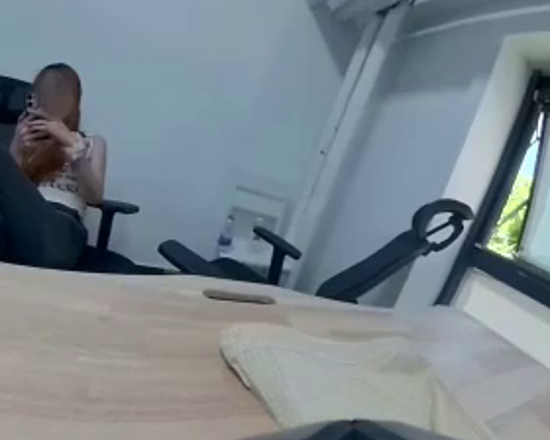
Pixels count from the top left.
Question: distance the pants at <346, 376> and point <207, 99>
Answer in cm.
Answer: 169.0cm

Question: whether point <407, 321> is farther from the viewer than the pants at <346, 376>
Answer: Yes

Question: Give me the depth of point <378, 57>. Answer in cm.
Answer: 142.6cm

